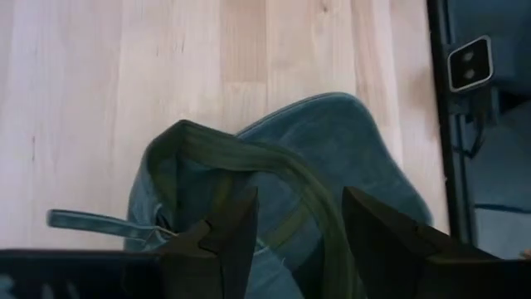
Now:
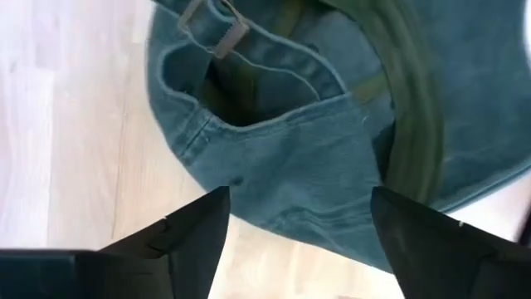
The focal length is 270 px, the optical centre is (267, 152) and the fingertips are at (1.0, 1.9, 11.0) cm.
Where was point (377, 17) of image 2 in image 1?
[288, 169]
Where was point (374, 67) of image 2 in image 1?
[295, 202]
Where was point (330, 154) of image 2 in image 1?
[267, 290]
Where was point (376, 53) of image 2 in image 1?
[295, 191]
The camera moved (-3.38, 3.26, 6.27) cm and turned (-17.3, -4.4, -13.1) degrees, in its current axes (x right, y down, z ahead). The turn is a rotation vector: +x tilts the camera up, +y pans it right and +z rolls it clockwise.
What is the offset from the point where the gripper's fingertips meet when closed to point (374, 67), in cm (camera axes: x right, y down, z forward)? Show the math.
Match in image 1: (295, 202)
Lens distortion: small
Corrected for the turn = (295, 202) rotated by (17.3, 4.4, 13.1) degrees = (313, 128)
Disparity in x = 313 − 374 = -61 px
Pixels from centre = 313 − 267 = 46 px
Depth = (focal length × move right − pixels from centre × move ahead) / disparity = (270 × (-3.38) − 46 × 6.27) / (-61) = (-912.6 − 288.42) / (-61) = -1201.02 / (-61) = 19.7 cm
Right of the camera = (x − centre x) × depth / focal length = (374 − 267) × 19.7 / 270 = 7.8 cm
Down from the camera = (y − centre y) × depth / focal length = (67 − 152) × 19.7 / 270 = -6.2 cm
From the fingertips = (right, down, depth) − fingertips = (7.8, -6.2, 19.7) − (1.0, 1.9, 11.0) = (6.8, -8.1, 8.7) cm
Between the fingers? no
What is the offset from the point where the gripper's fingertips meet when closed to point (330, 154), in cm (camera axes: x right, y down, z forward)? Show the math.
Match in image 1: (267, 290)
Lens distortion: small
Corrected for the turn = (267, 290) rotated by (17.3, 4.4, 13.1) degrees = (267, 198)
Disparity in x = 267 − 330 = -63 px
Pixels from centre = 267 − 267 = 0 px
Depth = (focal length × move right − pixels from centre × move ahead) / disparity = (270 × (-3.38) − 0 × 6.27) / (-63) = (-912.6 − 0) / (-63) = -912.6 / (-63) = 14.5 cm
Right of the camera = (x − centre x) × depth / focal length = (330 − 267) × 14.5 / 270 = 3.4 cm
Down from the camera = (y − centre y) × depth / focal length = (154 − 152) × 14.5 / 270 = 0.1 cm
From the fingertips = (right, down, depth) − fingertips = (3.4, 0.1, 14.5) − (1.0, 1.9, 11.0) = (2.4, -1.8, 3.5) cm
Between the fingers? no
